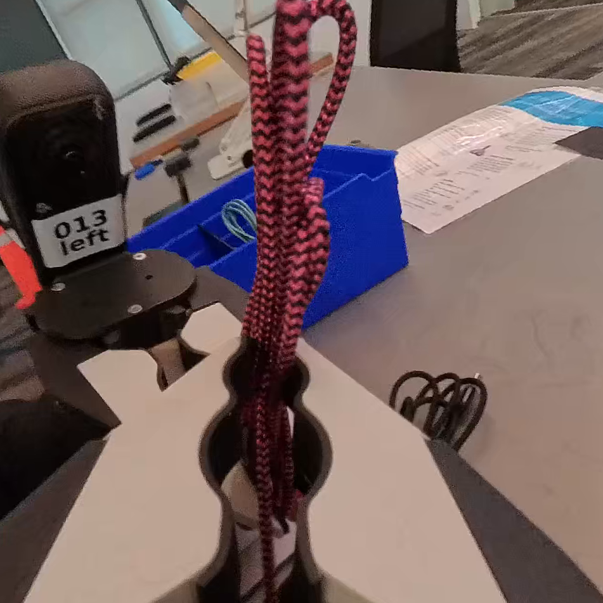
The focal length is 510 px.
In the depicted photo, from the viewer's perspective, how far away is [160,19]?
473.0 cm

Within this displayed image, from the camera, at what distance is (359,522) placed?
74 millimetres

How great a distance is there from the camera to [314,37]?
15.707 ft

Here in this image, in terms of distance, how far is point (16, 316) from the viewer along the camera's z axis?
11.212 feet

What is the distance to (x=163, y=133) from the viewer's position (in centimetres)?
199.0

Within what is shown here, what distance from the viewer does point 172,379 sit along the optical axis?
8.73 inches

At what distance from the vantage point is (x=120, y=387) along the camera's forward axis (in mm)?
179

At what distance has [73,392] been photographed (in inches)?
6.96

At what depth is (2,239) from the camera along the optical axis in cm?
339.3
